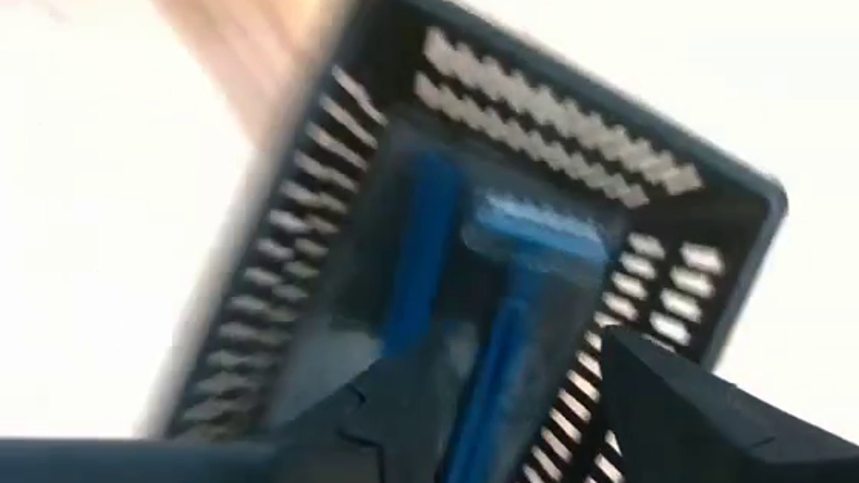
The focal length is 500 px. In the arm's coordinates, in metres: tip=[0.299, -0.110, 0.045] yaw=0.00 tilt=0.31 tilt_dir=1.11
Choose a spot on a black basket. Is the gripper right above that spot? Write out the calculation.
Black basket: at (421, 59)
Going straight down, the gripper lands at: (499, 303)
Error right in the image ≈ -0.023 m
Error up in the image ≈ 0.065 m
Image right, in the arm's axes = (cos(yaw), sin(yaw)) = (cos(0.00), sin(0.00)) = (1.000, 0.000)
Image up, in the arm's axes = (-sin(yaw), cos(yaw)) = (0.000, 1.000)
Move = error right * image right + error up * image up = -0.023 * (1.000, 0.000) + 0.065 * (0.000, 1.000) = (-0.023, 0.065) m
New position = tip + move = (0.299, -0.110) + (-0.023, 0.065) = (0.276, -0.045) m
Distance to move = sqrt((-0.023)^2 + 0.065^2) = 0.069 m
Lined up (within 0.02 m)? 0.069 >= 0.02, so no
